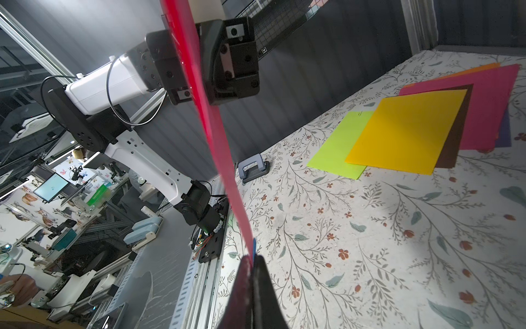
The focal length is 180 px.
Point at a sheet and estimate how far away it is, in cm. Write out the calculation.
Pixel: (400, 141)
Endpoints: (374, 112), (444, 142)
Size in pixels = sqrt((444 - 374)**2 + (142 - 112)**2) = 76 px
Physical size ~ 16.9 cm
Distance = focal length * physical size / size in pixels = 180 * 16.9 / 76 = 40.0 cm
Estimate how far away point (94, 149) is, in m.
0.385
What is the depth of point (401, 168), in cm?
33.0
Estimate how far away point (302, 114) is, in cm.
70.7
